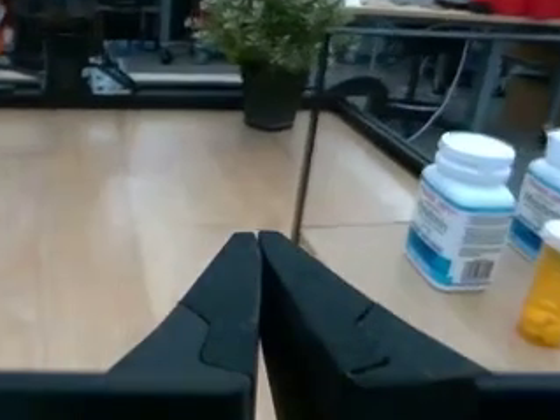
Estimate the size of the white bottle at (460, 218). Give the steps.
Actual span ≈ 9.0 cm
Edges: (445, 288), (480, 133)
Span in pixels = sqrt((480 - 445)^2 + (288 - 133)^2) = 159 px
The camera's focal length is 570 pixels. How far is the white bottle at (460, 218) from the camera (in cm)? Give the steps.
Depth = focal length * actual span / span in pixels = 570 * 9.0 / 159 = 32.3 cm
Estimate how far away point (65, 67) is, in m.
0.721
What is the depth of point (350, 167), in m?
0.616
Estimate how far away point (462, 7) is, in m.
2.853
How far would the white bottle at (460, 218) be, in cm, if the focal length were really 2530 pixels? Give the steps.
Depth = focal length * actual span / span in pixels = 2530 * 9.0 / 159 = 143.2 cm
